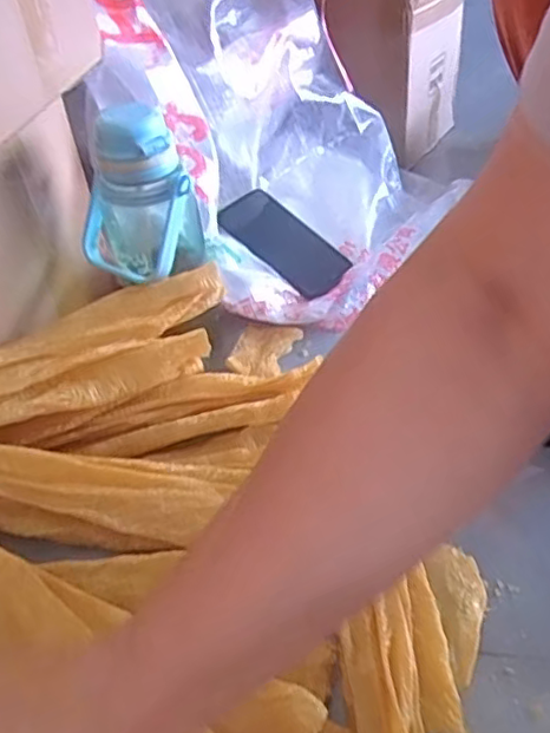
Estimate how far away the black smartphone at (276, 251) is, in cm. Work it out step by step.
Edges: (232, 202), (336, 287)
Actual span across the line of sight ≈ 15.8 cm
Apparent span = √((336 - 232)² + (287 - 202)²) = 134 px
Focal length ≈ 690 px
Depth = focal length × actual span / apparent span = 690 × 15.8 / 134 = 81.4 cm
